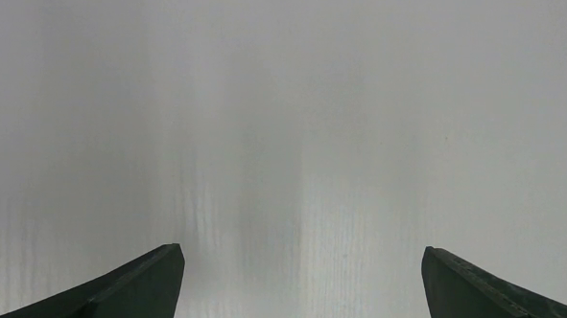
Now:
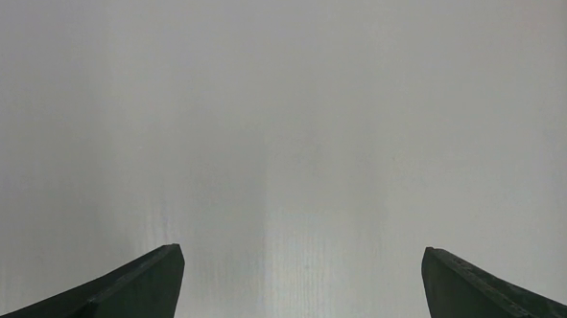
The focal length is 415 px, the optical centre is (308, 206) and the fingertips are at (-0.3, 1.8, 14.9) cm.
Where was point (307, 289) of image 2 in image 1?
[344, 279]
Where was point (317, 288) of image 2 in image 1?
[354, 278]
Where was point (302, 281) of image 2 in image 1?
[339, 270]
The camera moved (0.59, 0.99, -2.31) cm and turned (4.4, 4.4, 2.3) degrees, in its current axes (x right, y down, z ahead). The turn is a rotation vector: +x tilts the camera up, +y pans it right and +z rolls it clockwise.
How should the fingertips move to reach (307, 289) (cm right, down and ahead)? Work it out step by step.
Match in image 1: (344, 279)
Lens distortion: small
With the camera's turn undone = (344, 279) rotated by (-4.4, -4.4, -2.3) degrees = (316, 311)
Shift in y = 311 - 289 = 22 px
Pixels from centre = 311 - 206 = 105 px
Depth = (focal length * move down - pixels from centre * move ahead) / shift = (415 * 0.99 - 105 * (-2.31)) / 22 = (410.85 - (-242.55)) / 22 = 653.4 / 22 = 29.7 cm
Right of the camera = (x - centre x) * depth / focal length = (307 - 308) * 29.7 / 415 = -0.1 cm
Down from the camera = (y - centre y) * depth / focal length = (289 - 206) * 29.7 / 415 = 5.9 cm
Offset = (right, down, depth) - fingertips = (-0.1, 5.9, 29.7) - (-0.3, 1.8, 14.9) = (0.2, 4.1, 14.8) cm
Between the fingers? no
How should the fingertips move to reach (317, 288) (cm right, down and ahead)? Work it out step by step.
Match in image 1: (354, 278)
Lens distortion: small
With the camera's turn undone = (354, 278) rotated by (-4.4, -4.4, -2.3) degrees = (326, 310)
Shift in y = 310 - 288 = 22 px
Pixels from centre = 310 - 206 = 104 px
Depth = (focal length * move down - pixels from centre * move ahead) / shift = (415 * 0.99 - 104 * (-2.31)) / 22 = (410.85 - (-240.24)) / 22 = 651.09 / 22 = 29.6 cm
Right of the camera = (x - centre x) * depth / focal length = (317 - 308) * 29.6 / 415 = 0.6 cm
Down from the camera = (y - centre y) * depth / focal length = (288 - 206) * 29.6 / 415 = 5.8 cm
Offset = (right, down, depth) - fingertips = (0.6, 5.8, 29.6) - (-0.3, 1.8, 14.9) = (0.9, 4.0, 14.7) cm
Between the fingers? no
